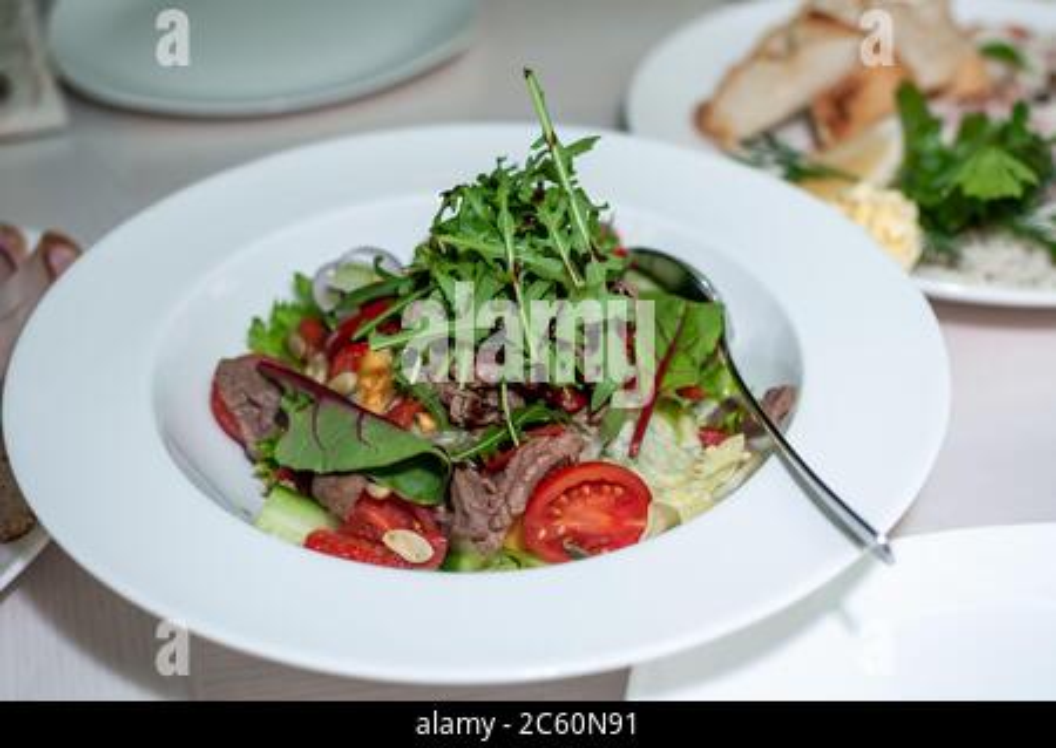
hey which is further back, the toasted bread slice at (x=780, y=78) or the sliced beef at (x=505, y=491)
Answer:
the toasted bread slice
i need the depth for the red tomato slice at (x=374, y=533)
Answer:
roughly 57.2 cm
